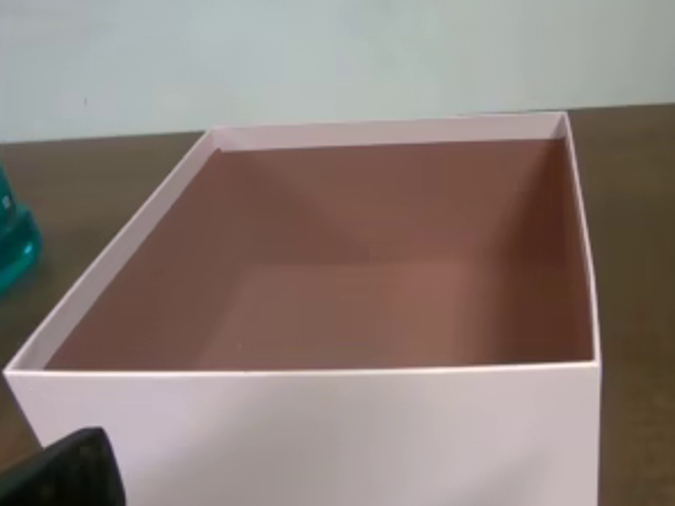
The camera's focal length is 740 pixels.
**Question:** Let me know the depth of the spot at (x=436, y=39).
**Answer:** 58.5 cm

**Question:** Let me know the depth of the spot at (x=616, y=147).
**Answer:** 52.4 cm

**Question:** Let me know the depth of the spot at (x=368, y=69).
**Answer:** 61.1 cm

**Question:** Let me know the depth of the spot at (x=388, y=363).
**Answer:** 37.2 cm

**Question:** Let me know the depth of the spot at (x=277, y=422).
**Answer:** 25.1 cm

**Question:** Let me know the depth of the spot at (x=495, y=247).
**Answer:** 41.8 cm

